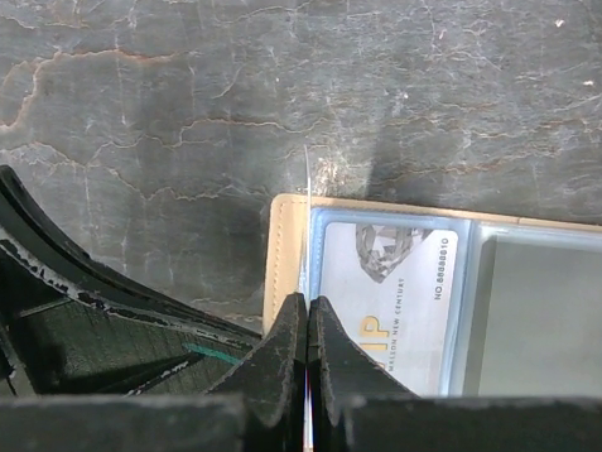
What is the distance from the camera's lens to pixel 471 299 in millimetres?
201

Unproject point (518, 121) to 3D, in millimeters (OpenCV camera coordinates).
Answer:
(88, -42, 198)

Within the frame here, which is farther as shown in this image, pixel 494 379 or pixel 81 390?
pixel 494 379

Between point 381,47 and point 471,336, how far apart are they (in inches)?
5.03

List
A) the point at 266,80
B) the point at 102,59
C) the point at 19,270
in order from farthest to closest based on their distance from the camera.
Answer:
the point at 102,59 → the point at 266,80 → the point at 19,270

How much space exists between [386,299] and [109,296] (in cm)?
11.3

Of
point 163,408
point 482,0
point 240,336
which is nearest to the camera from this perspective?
point 163,408

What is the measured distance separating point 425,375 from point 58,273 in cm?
15.0

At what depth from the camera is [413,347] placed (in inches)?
8.24

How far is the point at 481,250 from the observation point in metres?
0.198

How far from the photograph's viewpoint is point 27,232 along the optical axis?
14.1 centimetres

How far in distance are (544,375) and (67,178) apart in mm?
248

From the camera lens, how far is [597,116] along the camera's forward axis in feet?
0.623

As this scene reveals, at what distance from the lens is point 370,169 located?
21.6 cm

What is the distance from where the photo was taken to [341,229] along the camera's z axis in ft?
0.720

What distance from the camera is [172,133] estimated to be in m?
0.244

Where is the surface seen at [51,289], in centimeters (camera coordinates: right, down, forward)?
(-7.2, 1.9, 14.3)

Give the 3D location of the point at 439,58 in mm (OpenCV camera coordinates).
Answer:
(58, -69, 206)

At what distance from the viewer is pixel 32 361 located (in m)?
0.142

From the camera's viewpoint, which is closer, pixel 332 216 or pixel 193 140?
pixel 332 216

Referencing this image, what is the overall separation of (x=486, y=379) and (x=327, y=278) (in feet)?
0.263

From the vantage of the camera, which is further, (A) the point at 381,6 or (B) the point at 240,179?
(B) the point at 240,179
